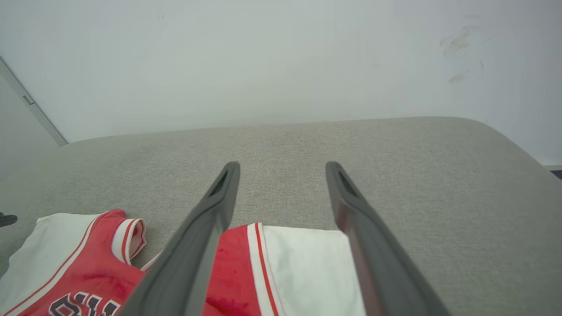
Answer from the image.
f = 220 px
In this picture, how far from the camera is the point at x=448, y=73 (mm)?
536 mm.
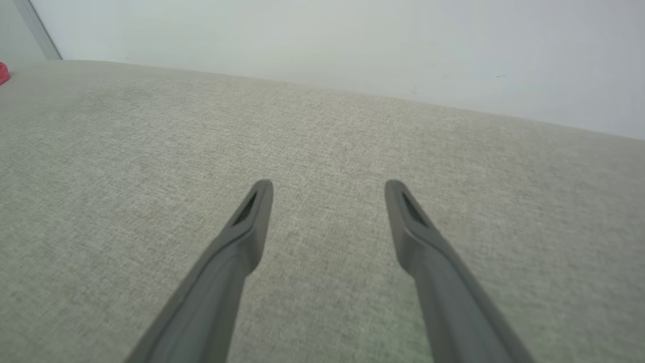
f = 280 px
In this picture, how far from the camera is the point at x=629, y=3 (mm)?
278 mm.
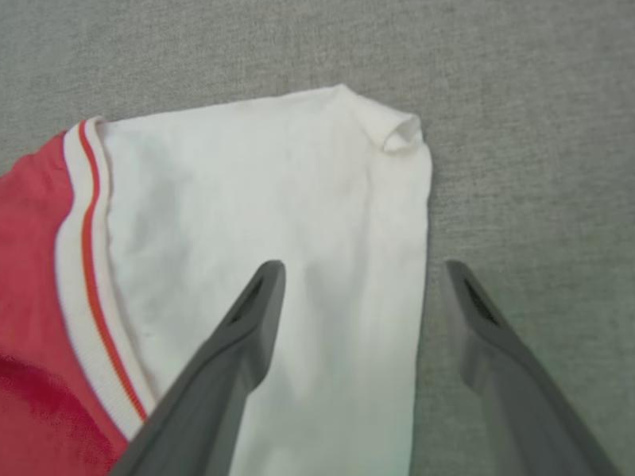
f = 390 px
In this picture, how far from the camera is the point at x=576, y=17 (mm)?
116 mm.
